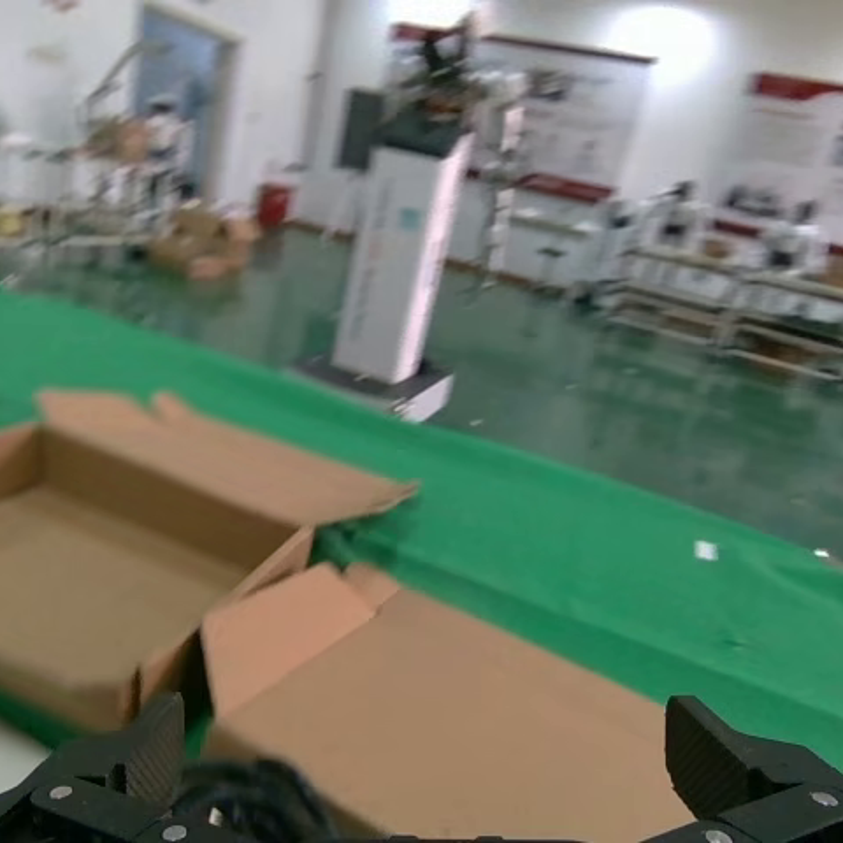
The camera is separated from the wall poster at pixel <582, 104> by five thousand nine hundred seventy-eight millimetres.
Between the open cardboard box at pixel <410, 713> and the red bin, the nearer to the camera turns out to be the open cardboard box.
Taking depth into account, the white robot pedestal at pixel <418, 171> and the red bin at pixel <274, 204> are four thousand seven hundred sixty-one millimetres apart.
